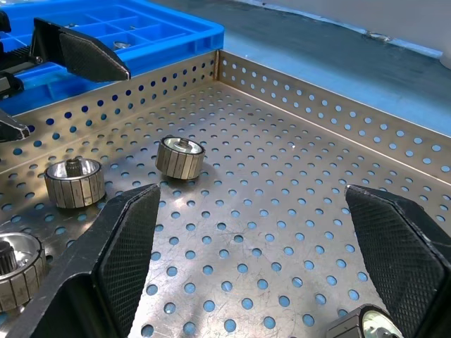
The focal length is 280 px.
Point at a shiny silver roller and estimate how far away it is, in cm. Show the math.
Location: (179, 160)
Opposite edges: (157, 152), (201, 163)
Size in the image = sqrt((201 - 157)**2 + (163 - 152)**2) = 45 px
Physical size ~ 3.4 cm
Depth = focal length * physical size / size in the image = 280 * 3.4 / 45 = 21.2 cm
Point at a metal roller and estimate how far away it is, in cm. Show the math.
Location: (22, 255)
Opposite edges: (22, 233), (22, 303)
Size in the image = 303 - 233 = 70 px
Physical size ~ 3.9 cm
Depth = focal length * physical size / size in the image = 280 * 3.9 / 70 = 15.6 cm
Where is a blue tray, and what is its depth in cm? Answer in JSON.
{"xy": [157, 24], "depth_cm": 38.4}
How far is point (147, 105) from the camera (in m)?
0.30
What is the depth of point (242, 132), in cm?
27.9
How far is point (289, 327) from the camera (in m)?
0.15
